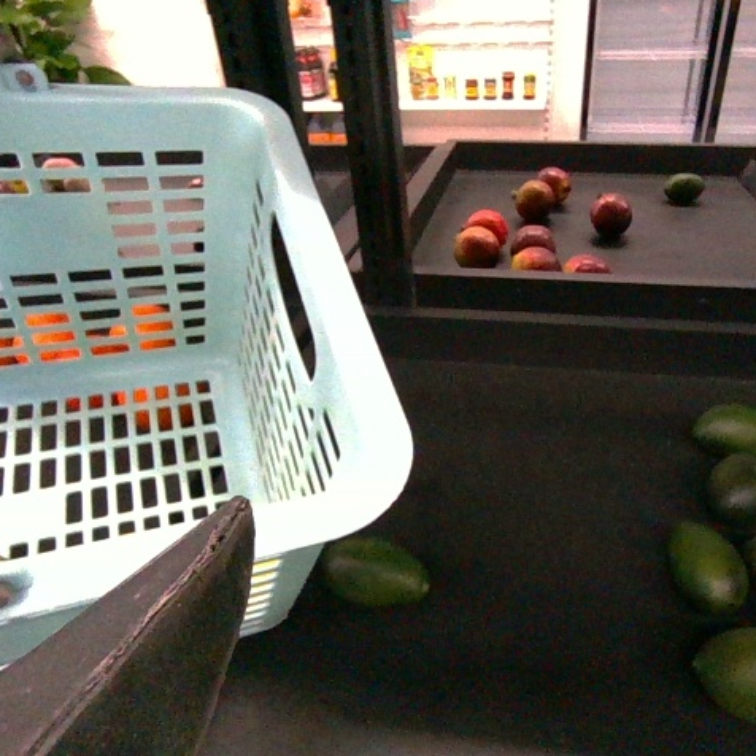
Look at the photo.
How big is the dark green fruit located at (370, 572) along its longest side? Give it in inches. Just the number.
3.6
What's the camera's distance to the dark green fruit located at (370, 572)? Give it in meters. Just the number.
0.533
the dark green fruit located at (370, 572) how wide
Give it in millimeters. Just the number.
57
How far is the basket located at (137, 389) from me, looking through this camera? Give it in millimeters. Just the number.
438
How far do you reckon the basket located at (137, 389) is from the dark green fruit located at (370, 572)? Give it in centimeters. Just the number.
23.5
